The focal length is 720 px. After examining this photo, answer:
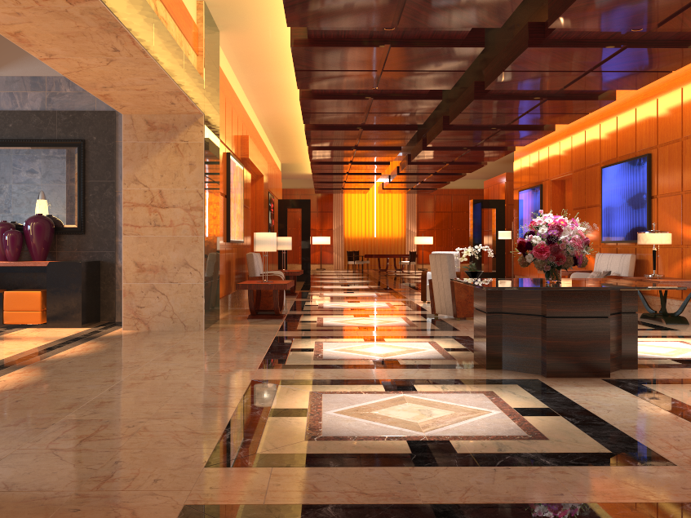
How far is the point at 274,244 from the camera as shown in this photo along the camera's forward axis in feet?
34.8

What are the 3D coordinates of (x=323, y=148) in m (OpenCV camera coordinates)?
(-0.51, -2.54, 16.64)

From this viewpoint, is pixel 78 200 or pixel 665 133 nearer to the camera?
pixel 78 200

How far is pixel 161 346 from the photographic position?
769cm

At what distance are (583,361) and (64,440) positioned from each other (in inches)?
157

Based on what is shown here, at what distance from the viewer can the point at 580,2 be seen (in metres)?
6.57

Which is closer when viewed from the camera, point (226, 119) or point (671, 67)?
point (671, 67)

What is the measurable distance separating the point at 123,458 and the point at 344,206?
29960mm

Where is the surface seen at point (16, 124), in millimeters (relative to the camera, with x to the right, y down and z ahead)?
(-4626, -1894, 10060)

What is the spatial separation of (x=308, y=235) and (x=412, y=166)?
12.9 feet

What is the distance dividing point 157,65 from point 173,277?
10.6 ft

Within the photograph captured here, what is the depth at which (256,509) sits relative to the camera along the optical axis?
294 cm

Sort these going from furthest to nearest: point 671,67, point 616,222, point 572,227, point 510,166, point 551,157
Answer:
point 510,166 > point 551,157 > point 616,222 > point 671,67 > point 572,227

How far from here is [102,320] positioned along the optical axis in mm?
10143

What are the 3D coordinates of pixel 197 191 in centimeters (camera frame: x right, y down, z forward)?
(-187, -86, 911)

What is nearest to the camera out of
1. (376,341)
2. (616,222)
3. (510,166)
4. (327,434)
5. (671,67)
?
(327,434)

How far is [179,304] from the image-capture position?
9.12m

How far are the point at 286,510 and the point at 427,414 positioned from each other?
183 cm

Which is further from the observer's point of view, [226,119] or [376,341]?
[226,119]

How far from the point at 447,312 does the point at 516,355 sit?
4.43 m

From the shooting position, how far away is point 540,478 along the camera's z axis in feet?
11.0

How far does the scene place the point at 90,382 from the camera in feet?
18.5

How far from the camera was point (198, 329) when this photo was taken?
9137 mm
